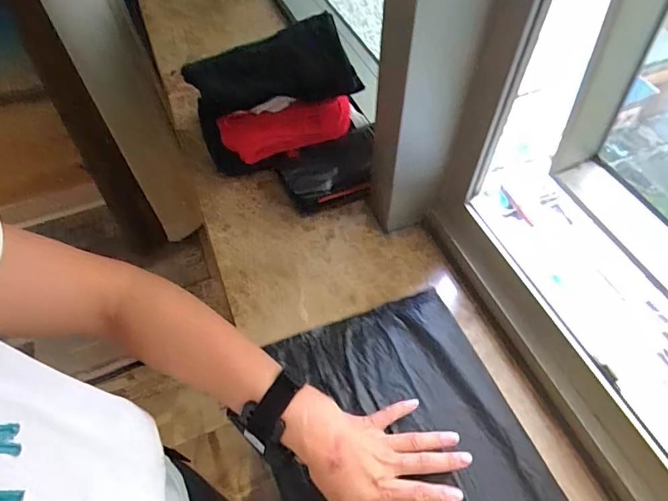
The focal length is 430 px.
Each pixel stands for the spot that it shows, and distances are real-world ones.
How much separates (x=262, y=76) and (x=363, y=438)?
496 millimetres

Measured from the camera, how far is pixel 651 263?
51.1 centimetres

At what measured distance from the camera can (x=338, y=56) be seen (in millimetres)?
570

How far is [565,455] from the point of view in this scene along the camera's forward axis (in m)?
0.423

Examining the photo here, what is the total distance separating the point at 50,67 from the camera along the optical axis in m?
1.123

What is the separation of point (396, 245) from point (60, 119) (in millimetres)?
1161

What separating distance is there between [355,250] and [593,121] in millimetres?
310

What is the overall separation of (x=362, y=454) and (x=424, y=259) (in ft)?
0.862

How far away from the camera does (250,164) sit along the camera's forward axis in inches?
24.10

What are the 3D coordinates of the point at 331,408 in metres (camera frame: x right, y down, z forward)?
(-0.002, 0.130, 0.354)

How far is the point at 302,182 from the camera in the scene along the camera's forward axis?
0.588 meters

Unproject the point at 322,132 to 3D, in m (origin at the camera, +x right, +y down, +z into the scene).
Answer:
(-0.017, -0.166, 0.605)

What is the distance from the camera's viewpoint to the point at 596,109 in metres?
0.469

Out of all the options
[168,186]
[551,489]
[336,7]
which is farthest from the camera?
[168,186]

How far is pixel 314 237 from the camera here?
0.561 meters

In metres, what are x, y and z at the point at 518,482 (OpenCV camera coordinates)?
(0.172, 0.217, 0.402)

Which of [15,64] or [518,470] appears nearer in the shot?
[518,470]

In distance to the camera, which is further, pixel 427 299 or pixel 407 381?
pixel 427 299

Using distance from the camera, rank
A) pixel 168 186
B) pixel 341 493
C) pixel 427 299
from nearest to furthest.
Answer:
pixel 341 493 → pixel 427 299 → pixel 168 186

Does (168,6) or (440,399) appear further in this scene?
(168,6)

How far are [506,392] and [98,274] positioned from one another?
0.405m

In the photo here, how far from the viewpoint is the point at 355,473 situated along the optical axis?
341 millimetres

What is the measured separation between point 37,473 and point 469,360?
1.286ft
